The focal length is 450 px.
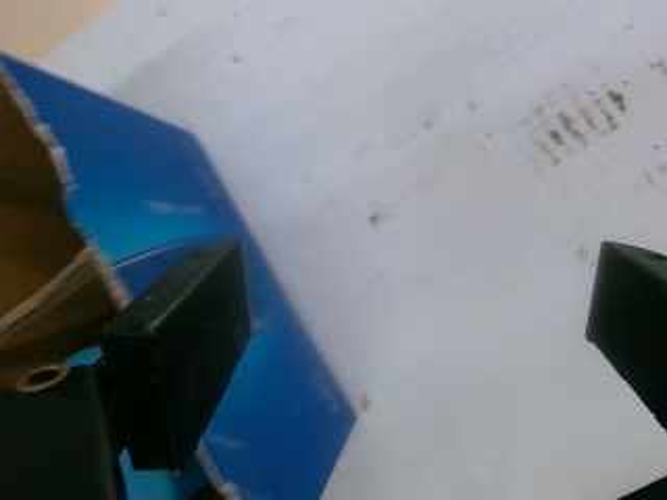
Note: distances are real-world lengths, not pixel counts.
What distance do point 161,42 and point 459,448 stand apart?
373mm

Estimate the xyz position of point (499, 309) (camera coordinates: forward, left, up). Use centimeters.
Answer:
(30.7, -11.6, -4.2)

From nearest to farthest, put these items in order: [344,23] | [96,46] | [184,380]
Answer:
[184,380] < [344,23] < [96,46]

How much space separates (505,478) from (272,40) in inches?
14.10

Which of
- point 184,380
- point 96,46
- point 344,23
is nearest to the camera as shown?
point 184,380

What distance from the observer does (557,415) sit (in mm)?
303

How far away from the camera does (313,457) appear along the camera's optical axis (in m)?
0.248

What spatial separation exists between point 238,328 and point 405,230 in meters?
0.227

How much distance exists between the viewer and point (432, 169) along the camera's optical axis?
12.25 inches

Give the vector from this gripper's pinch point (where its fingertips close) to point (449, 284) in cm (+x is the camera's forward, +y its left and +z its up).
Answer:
(20.1, -6.2, -1.7)

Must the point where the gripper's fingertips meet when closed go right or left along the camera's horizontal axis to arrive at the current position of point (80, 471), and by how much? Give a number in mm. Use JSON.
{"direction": "left", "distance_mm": 48}

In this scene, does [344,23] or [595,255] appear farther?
[344,23]

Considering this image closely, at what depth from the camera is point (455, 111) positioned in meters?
0.305

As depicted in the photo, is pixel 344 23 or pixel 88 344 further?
pixel 344 23

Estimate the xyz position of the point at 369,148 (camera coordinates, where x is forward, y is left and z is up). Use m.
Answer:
(0.320, -0.026, 0.072)

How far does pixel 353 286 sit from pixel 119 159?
169 millimetres

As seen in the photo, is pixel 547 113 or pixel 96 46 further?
pixel 96 46

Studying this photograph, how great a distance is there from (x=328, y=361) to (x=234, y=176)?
15.4cm

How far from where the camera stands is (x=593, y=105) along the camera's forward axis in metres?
0.285

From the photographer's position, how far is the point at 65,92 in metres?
0.227

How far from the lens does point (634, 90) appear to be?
27.8 cm

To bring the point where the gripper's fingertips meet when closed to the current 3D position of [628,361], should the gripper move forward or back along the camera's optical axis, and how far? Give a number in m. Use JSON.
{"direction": "back", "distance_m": 0.025}

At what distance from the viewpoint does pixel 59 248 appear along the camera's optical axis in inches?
12.13

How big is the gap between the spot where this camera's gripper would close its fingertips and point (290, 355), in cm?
19.6

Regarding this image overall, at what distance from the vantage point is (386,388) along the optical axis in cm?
32.8

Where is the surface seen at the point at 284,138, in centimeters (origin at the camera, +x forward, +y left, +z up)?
(33.3, 3.5, 8.1)
